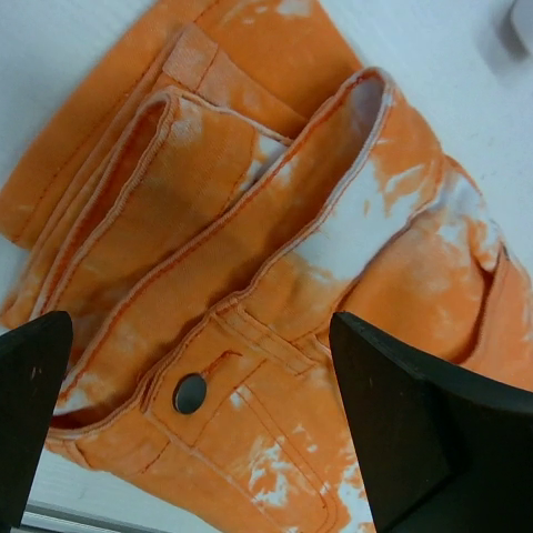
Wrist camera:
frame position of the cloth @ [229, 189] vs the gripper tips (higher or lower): higher
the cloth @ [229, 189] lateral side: right
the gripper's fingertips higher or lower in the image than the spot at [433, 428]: higher
